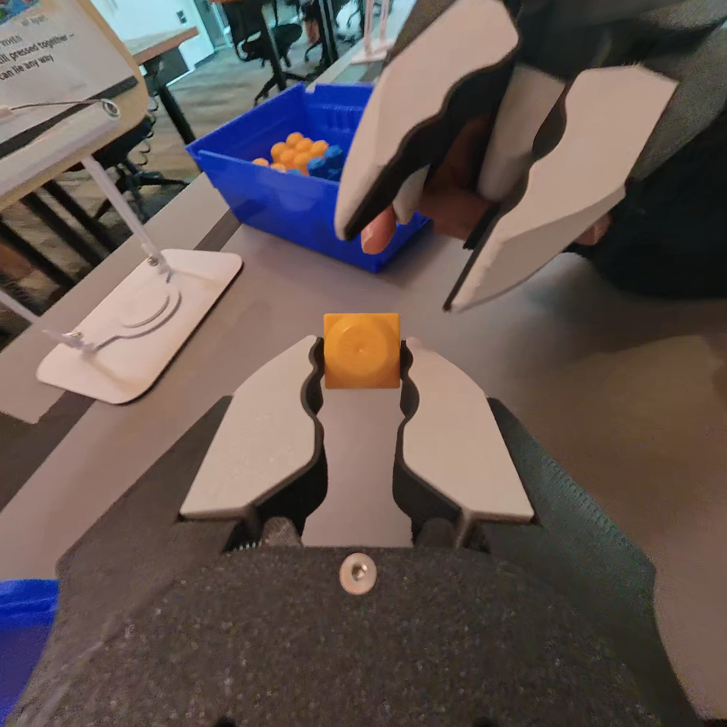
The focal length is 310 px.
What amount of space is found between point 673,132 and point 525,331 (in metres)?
0.193

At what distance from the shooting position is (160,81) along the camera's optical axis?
1.529 metres

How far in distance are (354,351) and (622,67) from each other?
117 mm

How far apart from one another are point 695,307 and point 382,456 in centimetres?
28.5

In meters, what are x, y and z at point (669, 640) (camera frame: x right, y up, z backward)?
(0.152, -0.138, -0.152)

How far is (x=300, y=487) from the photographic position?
0.068 metres

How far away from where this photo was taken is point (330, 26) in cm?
313.5

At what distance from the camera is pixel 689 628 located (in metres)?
0.153

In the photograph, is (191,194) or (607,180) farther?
(191,194)

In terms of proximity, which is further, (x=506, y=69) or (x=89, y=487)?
(x=89, y=487)

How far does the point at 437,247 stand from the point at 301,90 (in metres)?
0.342

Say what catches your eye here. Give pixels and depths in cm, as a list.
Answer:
- blue bin (275, 197): 33.8 cm
- grey bench (299, 291): 34.8 cm
- single orange block (361, 351): 10.5 cm

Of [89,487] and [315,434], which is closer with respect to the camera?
[315,434]

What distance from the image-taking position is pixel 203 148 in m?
0.390

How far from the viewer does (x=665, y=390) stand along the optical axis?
0.218 metres

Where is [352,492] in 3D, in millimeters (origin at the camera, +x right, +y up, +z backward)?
(-8, -92, -218)

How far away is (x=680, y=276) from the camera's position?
247 millimetres

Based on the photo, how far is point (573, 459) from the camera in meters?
0.204
